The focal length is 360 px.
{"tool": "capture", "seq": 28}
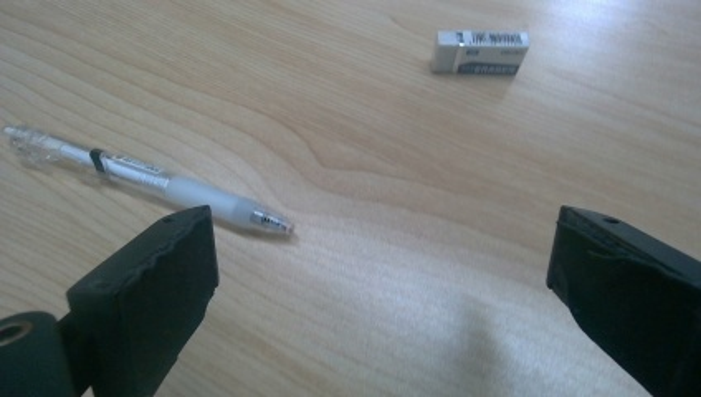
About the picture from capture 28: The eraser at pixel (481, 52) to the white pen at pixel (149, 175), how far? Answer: about 6.3 inches
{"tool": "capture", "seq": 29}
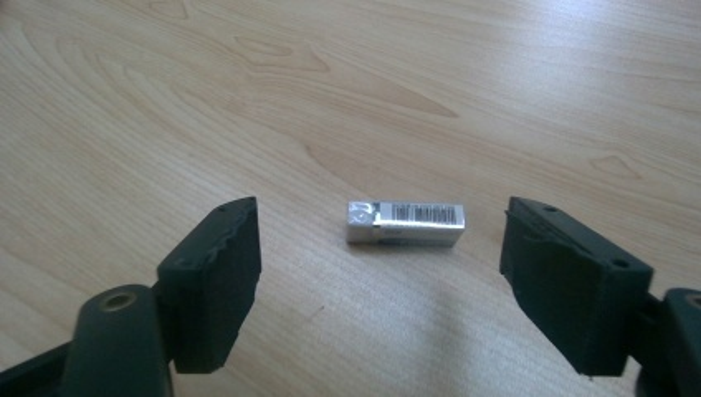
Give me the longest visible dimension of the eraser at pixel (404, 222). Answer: about 1.7 inches
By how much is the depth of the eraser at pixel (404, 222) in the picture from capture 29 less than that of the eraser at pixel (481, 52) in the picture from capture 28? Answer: 1.7 inches
